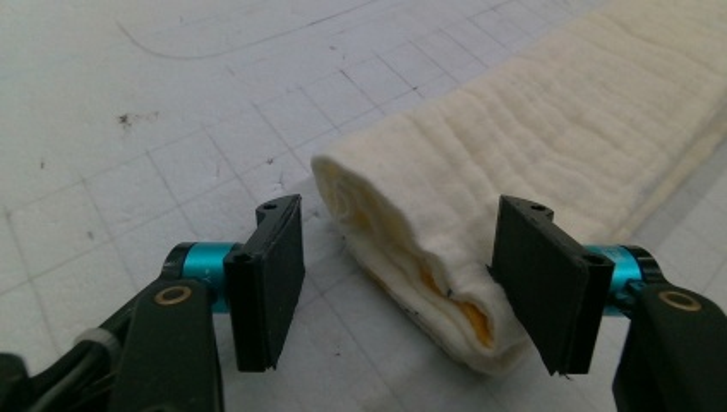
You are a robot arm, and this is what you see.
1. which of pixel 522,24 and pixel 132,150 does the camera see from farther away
pixel 522,24
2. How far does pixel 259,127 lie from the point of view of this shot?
13.3 cm
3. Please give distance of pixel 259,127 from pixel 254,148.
0.9 cm
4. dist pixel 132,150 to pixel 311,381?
9.3 cm
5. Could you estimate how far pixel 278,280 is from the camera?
7.4 cm
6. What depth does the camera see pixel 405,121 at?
9.9 cm
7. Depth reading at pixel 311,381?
9.3 cm
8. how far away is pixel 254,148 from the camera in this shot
12.8 cm
